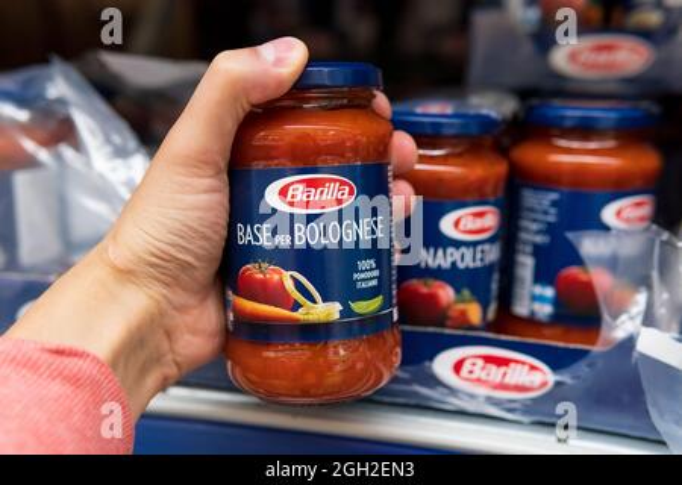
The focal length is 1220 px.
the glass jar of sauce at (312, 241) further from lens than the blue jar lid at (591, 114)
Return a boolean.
False
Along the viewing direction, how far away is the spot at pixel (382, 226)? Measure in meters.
0.530 meters
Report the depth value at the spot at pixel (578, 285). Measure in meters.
0.592 meters
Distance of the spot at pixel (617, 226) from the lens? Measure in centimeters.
58.6 centimeters
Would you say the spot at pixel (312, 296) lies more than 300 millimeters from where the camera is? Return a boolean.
True
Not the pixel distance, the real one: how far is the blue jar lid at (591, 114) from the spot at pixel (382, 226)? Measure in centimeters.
13.1 centimeters
